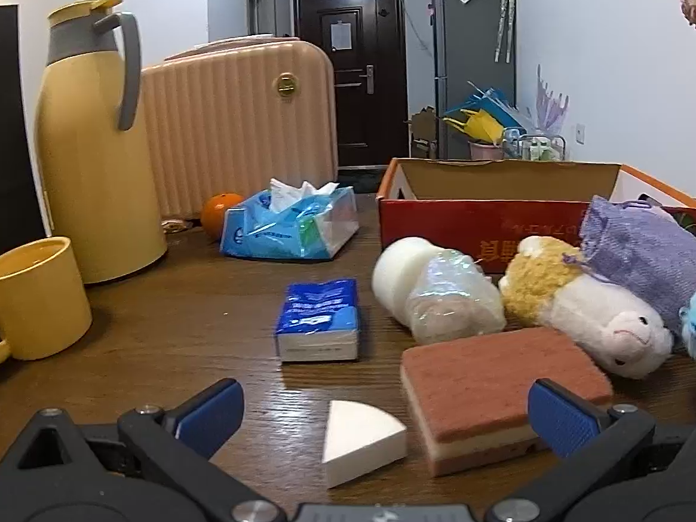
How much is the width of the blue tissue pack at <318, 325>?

About 5.3 cm.

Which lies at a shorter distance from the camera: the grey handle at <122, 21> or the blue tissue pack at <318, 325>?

The blue tissue pack, I think.

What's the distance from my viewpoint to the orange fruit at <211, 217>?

Around 50.3 cm.

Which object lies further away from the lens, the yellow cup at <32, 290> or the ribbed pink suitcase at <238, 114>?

The ribbed pink suitcase is further.

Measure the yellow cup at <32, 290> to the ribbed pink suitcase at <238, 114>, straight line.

Somewhere around 34.6 cm.

